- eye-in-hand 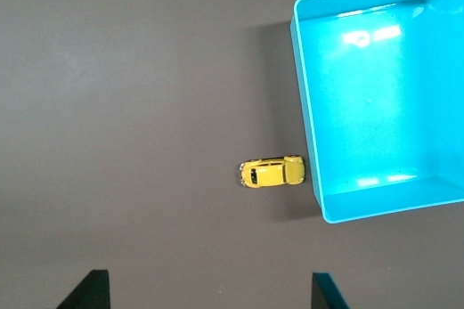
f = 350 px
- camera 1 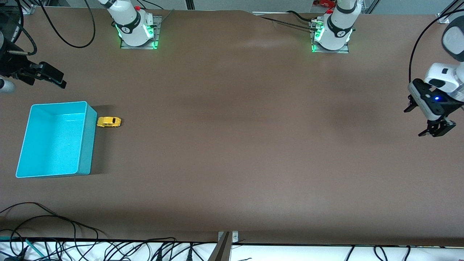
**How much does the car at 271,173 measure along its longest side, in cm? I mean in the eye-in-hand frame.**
About 11.0 centimetres

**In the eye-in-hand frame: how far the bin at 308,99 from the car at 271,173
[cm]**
About 14.1 centimetres

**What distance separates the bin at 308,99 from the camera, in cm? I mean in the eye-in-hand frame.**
About 50.0 centimetres

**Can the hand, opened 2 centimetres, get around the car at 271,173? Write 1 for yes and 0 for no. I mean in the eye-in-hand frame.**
0

